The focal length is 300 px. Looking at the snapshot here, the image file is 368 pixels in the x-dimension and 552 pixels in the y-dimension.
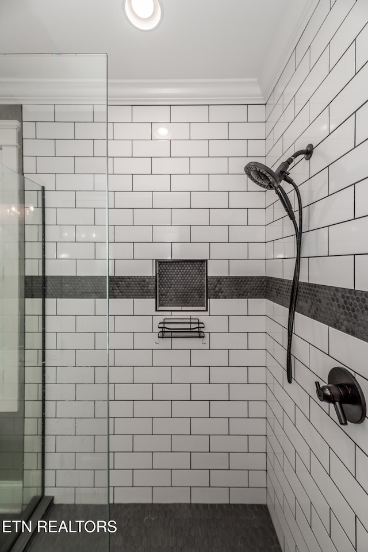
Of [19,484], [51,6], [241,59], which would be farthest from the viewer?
[241,59]

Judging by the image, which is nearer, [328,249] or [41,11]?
[328,249]

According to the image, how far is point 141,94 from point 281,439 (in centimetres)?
212

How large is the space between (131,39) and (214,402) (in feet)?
6.67

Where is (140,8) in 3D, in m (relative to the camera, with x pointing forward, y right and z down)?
(1.23, -0.18, -1.10)

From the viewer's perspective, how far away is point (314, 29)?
1.12m

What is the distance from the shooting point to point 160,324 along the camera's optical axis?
188cm

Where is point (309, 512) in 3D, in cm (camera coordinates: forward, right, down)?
(120, 50, 94)

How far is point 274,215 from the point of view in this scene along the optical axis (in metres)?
1.70

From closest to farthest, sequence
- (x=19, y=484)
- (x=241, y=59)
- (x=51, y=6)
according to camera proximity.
(x=19, y=484), (x=51, y=6), (x=241, y=59)

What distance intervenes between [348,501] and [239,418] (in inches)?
40.4

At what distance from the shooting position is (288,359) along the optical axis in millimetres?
1343

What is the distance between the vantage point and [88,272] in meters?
0.98

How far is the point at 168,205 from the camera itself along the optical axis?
6.20 ft

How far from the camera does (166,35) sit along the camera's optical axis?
4.71 ft

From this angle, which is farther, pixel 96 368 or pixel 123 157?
pixel 123 157

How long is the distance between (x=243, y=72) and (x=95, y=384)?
1797 mm

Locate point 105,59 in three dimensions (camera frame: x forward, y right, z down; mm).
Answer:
(963, -251, -691)

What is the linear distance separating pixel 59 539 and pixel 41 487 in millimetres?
169

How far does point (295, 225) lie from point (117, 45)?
1256mm

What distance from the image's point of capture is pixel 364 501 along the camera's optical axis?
0.82 meters

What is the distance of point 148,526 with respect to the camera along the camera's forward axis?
1711 millimetres
